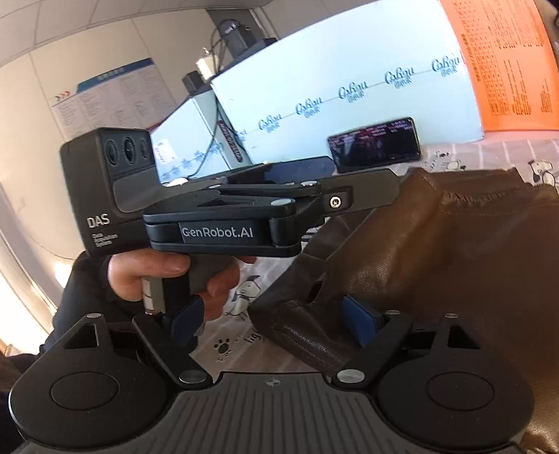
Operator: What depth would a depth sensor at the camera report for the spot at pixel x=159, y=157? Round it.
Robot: 80 centimeters
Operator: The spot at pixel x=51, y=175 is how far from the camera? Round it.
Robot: 152 centimeters
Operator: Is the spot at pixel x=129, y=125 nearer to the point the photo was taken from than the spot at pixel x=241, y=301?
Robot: no
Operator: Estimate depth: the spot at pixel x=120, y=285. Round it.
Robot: 17 centimeters
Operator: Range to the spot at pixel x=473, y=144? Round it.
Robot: 33 centimeters
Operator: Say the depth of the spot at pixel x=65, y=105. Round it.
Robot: 156 centimeters
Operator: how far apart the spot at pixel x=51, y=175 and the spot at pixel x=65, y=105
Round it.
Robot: 64 centimeters
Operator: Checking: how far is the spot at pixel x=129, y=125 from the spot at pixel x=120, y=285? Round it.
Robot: 244 centimeters
